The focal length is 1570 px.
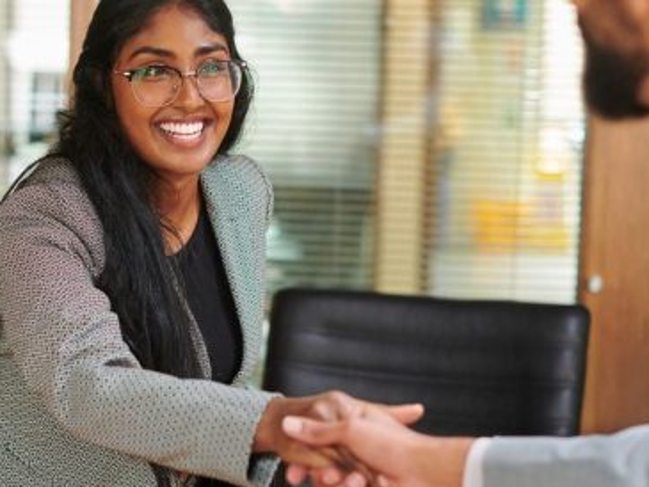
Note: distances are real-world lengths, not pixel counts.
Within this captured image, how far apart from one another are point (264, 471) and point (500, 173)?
2.13 m

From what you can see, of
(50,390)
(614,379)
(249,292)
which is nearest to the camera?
(50,390)

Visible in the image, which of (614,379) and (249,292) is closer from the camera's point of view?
(249,292)

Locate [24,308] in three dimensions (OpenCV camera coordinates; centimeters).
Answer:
(-46, 10, 237)

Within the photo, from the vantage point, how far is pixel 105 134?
2680mm

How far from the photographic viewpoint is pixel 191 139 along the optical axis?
271 centimetres

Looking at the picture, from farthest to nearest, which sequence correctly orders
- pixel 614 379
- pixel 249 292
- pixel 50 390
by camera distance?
pixel 614 379, pixel 249 292, pixel 50 390

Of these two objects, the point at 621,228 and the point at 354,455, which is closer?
the point at 354,455

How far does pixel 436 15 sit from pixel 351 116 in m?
0.35

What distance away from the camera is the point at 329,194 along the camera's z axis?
169 inches

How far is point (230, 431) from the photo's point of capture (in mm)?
2238

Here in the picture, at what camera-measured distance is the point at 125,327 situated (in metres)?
2.51

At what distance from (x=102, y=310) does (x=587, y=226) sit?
79.4 inches

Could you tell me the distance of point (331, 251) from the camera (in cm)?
431

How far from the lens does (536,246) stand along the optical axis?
13.9 feet

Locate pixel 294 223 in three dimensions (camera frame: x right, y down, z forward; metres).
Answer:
(-0.08, -0.06, 4.31)

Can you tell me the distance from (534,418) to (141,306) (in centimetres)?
83

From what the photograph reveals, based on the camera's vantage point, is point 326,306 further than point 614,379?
No

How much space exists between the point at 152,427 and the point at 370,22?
2.21 meters

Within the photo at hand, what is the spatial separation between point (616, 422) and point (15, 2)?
196cm

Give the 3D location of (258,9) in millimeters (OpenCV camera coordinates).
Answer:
(-178, -633, 4263)

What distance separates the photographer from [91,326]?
2.34 meters

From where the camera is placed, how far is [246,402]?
2275 mm
